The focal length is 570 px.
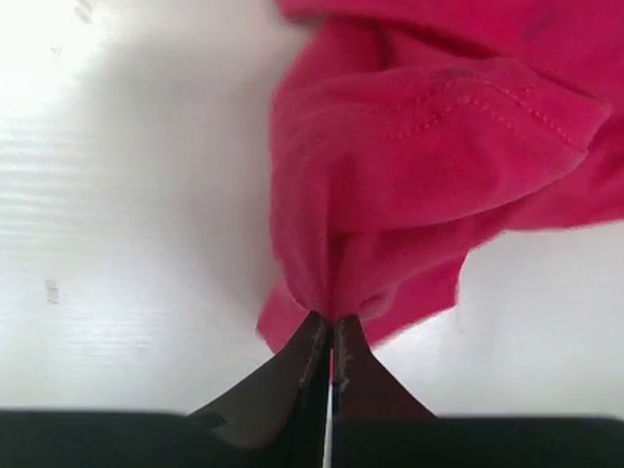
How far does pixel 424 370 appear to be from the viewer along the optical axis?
0.339 m

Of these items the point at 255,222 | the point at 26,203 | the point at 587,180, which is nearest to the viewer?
the point at 26,203

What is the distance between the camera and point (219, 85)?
10.31 inches

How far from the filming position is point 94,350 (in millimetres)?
276

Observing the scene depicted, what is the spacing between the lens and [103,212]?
26.2 cm

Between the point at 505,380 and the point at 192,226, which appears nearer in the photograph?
the point at 192,226

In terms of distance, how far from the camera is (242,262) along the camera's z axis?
287mm

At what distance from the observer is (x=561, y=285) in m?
0.354

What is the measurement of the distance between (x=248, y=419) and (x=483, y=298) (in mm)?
286

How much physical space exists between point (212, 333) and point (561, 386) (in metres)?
0.246

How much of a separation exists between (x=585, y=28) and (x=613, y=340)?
0.218m

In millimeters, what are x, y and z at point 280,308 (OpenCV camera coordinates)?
(-16, 38, 286)

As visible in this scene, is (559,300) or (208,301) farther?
(559,300)

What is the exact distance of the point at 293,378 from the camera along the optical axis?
0.306ft

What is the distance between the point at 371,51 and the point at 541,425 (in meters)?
0.253

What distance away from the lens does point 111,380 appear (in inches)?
11.13

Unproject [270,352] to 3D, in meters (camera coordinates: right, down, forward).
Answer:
(-0.022, 0.063, 0.304)

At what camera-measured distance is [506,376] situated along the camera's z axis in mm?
360

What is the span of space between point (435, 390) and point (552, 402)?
98 millimetres

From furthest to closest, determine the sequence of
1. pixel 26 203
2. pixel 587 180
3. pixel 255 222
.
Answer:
pixel 587 180, pixel 255 222, pixel 26 203

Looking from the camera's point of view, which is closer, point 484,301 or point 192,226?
point 192,226

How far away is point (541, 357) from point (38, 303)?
0.299 m

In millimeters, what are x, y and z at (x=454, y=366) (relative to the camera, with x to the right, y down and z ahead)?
(89, 83, 345)
